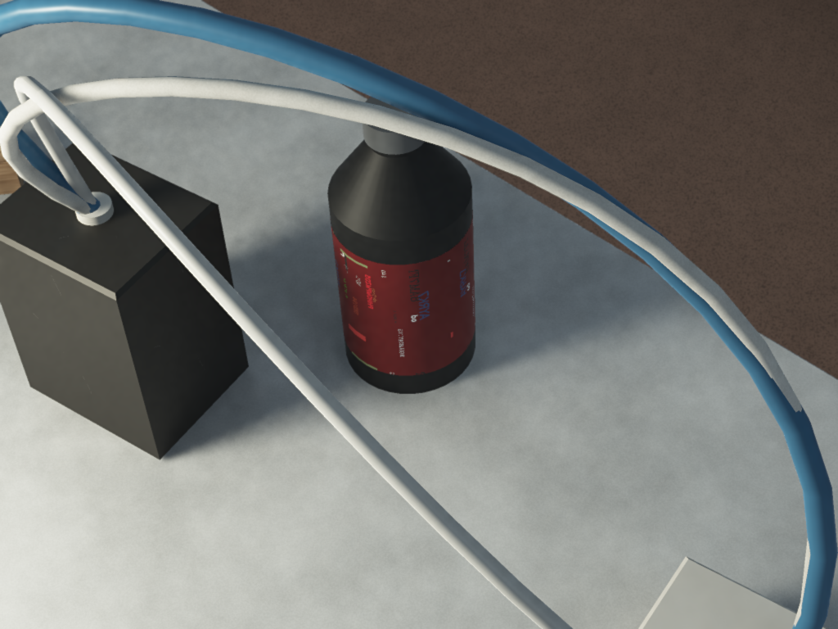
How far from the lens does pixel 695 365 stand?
81.1 cm

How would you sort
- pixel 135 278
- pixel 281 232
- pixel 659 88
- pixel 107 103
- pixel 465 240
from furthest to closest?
pixel 659 88 → pixel 107 103 → pixel 281 232 → pixel 465 240 → pixel 135 278

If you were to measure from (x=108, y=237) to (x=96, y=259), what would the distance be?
0.014 metres

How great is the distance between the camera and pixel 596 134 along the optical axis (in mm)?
1853

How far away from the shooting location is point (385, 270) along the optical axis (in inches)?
29.11

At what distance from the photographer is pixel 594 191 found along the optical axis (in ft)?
1.769

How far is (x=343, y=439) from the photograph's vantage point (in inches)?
31.05

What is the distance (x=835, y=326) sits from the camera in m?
1.637

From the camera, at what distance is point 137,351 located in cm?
72.6

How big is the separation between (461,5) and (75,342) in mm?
1365

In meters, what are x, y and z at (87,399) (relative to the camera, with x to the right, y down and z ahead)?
(-0.166, 0.042, 0.785)

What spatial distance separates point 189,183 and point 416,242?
24.0 centimetres

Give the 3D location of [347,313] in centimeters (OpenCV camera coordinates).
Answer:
(-3.6, -0.1, 78.5)

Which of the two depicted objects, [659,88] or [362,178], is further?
[659,88]

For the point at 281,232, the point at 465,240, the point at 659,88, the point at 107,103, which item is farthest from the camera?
the point at 659,88

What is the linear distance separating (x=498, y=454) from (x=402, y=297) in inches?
3.72

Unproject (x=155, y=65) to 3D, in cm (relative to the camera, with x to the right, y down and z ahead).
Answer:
(-16.7, -15.8, 99.5)

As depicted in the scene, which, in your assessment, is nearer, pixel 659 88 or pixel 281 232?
pixel 281 232

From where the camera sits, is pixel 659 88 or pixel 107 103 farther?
pixel 659 88

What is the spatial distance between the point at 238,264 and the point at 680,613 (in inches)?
13.19

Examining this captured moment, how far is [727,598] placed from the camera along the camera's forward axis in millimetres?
670

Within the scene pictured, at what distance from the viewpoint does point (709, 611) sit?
66.6 cm

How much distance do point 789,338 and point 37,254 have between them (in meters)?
1.073
